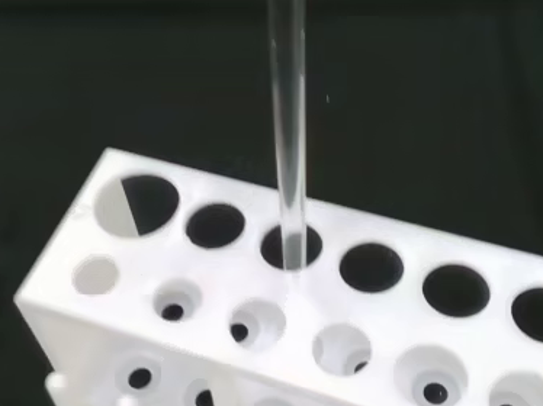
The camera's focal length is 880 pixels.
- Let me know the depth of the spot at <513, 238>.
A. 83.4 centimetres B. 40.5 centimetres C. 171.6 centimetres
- B.
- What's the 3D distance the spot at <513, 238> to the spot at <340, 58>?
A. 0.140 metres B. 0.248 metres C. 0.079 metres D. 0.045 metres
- A.
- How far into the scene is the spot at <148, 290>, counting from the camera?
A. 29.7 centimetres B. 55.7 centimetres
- A.
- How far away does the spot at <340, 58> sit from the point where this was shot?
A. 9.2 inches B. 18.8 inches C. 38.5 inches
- B.
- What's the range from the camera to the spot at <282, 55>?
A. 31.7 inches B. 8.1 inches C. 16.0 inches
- B.
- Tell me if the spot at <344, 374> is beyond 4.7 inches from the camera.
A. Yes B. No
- A.
